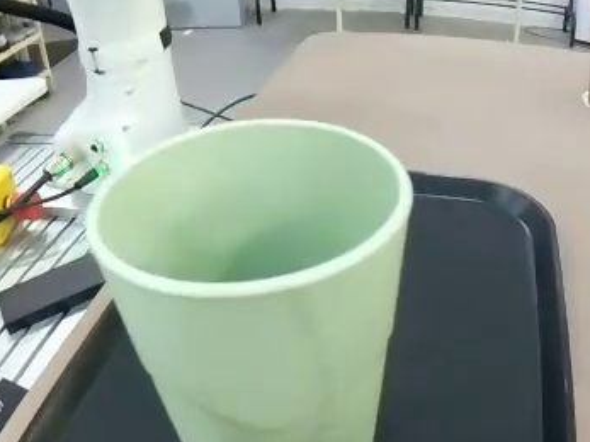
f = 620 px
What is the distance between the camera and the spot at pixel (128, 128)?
71.4 cm
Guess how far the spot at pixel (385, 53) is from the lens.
73.6 cm
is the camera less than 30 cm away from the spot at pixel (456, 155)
nope
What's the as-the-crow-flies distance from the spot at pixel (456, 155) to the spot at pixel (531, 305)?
19.7 cm
